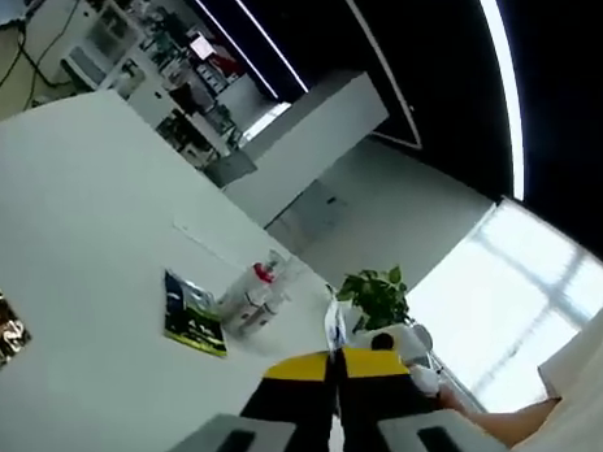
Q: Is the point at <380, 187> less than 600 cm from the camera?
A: yes
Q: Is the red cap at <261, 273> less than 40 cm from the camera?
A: no
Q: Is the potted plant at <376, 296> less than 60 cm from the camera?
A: no
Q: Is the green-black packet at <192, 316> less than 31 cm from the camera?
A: no
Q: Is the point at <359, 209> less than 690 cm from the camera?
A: yes
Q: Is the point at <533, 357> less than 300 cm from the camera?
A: yes
